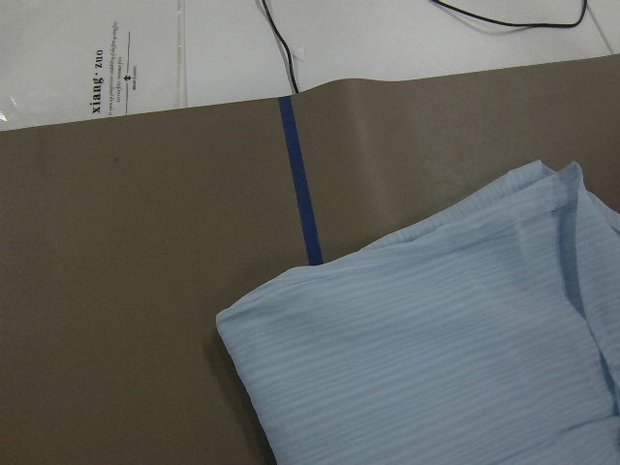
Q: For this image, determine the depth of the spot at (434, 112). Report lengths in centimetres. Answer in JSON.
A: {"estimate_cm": 37}
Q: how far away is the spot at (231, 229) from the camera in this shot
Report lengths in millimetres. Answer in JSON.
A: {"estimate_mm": 327}
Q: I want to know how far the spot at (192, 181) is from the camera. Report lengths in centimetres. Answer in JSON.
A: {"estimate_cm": 34}
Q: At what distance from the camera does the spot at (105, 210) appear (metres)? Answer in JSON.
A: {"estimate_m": 0.33}
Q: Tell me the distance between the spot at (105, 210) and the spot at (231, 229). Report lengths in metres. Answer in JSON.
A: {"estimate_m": 0.09}
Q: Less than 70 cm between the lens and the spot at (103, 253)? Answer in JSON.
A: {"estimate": true}
